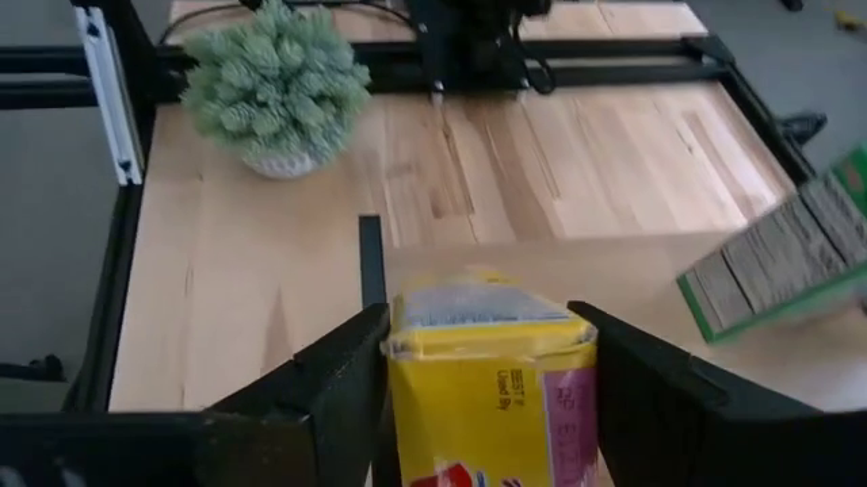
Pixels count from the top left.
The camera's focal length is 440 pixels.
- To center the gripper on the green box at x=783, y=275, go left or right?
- right
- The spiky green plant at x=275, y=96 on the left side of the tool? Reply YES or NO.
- YES
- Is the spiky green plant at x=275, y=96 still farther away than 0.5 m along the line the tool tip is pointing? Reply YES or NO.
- NO
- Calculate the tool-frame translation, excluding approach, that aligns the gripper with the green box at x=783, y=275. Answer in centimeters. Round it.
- 15 cm right, 3 cm down
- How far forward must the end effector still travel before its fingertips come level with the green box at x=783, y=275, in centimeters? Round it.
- about 9 cm
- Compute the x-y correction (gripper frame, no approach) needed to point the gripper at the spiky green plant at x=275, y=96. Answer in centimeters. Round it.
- 14 cm left, 4 cm up
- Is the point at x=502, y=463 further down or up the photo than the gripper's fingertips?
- down
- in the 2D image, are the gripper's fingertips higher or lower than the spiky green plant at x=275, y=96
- lower
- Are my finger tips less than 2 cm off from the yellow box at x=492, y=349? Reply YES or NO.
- NO
